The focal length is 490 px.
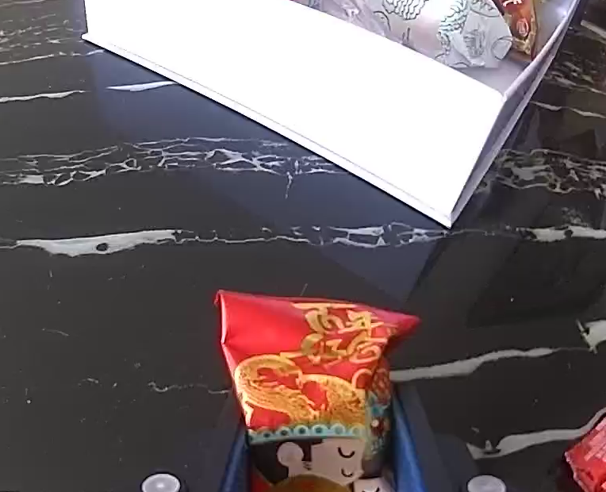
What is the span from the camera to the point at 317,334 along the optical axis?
0.107 m

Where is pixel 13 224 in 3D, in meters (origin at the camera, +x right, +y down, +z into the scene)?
(-0.108, -0.009, 0.159)

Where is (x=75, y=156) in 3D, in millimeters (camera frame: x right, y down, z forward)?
(-94, -37, 183)

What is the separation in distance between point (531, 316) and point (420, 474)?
0.329ft

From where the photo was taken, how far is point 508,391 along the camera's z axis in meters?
0.140

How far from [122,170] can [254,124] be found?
0.197 ft

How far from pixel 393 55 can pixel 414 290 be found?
7.9 centimetres

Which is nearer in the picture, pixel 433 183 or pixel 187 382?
pixel 187 382

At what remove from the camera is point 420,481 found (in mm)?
80

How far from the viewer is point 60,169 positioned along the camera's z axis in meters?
0.178

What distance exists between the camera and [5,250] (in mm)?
151

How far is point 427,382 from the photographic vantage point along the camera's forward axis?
140 millimetres

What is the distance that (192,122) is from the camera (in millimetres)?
203

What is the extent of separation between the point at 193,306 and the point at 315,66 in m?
0.096

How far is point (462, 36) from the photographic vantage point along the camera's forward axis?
220mm

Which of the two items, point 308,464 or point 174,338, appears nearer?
point 308,464

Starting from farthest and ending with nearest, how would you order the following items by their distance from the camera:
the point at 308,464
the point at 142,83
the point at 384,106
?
the point at 142,83 → the point at 384,106 → the point at 308,464
